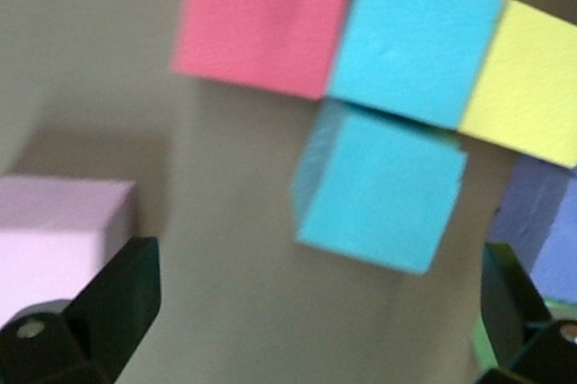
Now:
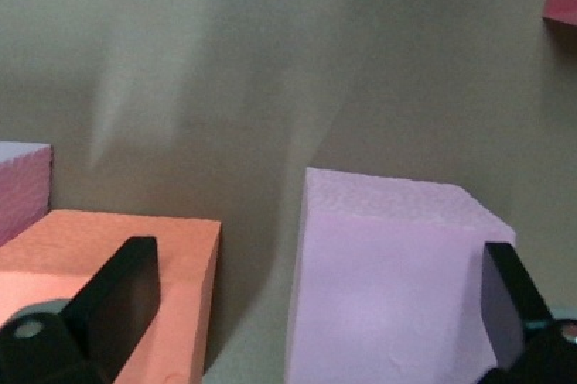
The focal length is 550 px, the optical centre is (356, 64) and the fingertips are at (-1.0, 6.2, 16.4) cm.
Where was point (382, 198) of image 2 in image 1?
[31, 205]
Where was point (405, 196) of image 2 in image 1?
[55, 201]
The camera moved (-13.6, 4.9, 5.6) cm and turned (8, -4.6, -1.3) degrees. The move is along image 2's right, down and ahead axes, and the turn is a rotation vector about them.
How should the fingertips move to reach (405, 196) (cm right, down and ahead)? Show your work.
In image 1: (55, 201)
Lens distortion: small
Corrected for the turn = (55, 201) rotated by (-8, 4.6, 1.3) degrees = (95, 272)
Parallax in x = 95 − 405 = -310 px
Pixels from centre = 95 − 356 = -261 px
Depth = (focal length × move right − pixels from centre × move ahead) / parallax = (550 × (-13.6) − (-261) × 5.6) / (-310) = (-7480 − (-1461.6)) / (-310) = -6018.4 / (-310) = 19.4 cm
Right of the camera = (x − centre x) × depth / focal length = (405 − 356) × 19.4 / 550 = 1.7 cm
Down from the camera = (y − centre y) × depth / focal length = (196 − 64) × 19.4 / 550 = 4.7 cm
From the fingertips = (right, down, depth) − fingertips = (1.7, 4.7, 19.4) − (-1.0, 6.2, 16.4) = (2.7, -1.5, 3.0) cm
Between the fingers? no
